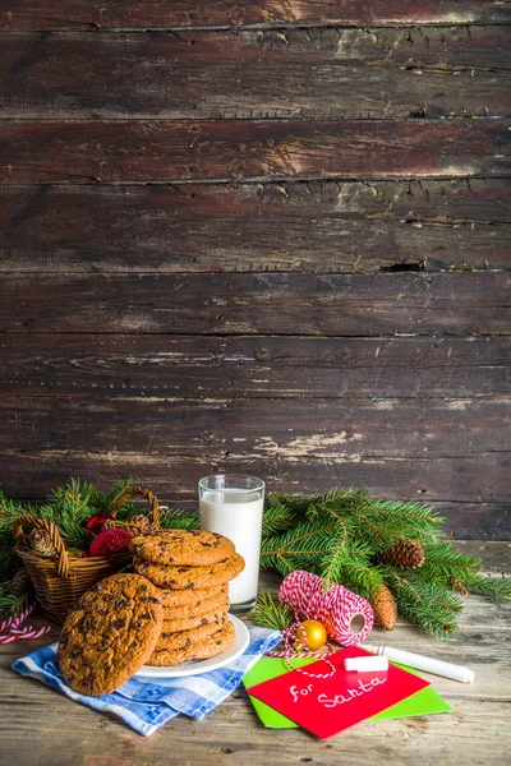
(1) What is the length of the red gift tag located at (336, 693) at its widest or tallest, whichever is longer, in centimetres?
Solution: I'd put the red gift tag located at (336, 693) at 16.5 cm.
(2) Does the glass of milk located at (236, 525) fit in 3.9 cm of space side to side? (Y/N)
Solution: N.
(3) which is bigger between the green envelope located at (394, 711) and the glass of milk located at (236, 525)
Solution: I'd go with the green envelope.
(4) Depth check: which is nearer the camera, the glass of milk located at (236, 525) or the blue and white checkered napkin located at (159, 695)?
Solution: The blue and white checkered napkin.
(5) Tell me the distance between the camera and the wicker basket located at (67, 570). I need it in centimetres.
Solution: The wicker basket located at (67, 570) sits about 122.1 cm away.
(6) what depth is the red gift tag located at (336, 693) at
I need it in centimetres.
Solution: Roughly 111.3 cm from the viewpoint.
